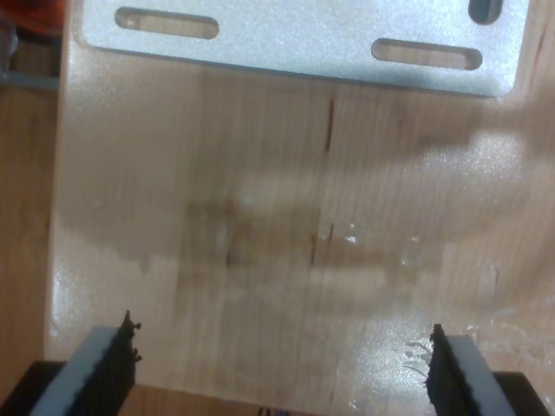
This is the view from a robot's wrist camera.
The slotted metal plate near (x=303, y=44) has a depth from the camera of 16.1 centimeters.
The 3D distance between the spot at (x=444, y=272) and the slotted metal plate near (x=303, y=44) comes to 8.5 centimeters.
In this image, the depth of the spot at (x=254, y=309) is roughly 17.9 centimeters.
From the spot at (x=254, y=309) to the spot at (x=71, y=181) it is 7.4 centimeters.
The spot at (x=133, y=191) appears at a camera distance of 17.5 centimeters.
